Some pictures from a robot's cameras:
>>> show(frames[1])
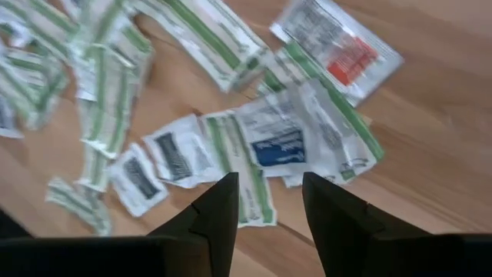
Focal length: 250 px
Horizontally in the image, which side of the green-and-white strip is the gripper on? right
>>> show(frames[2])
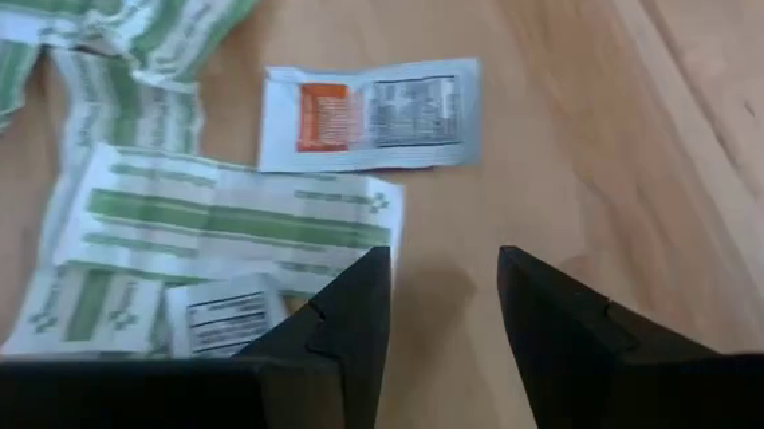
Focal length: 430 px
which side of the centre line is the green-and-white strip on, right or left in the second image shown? left
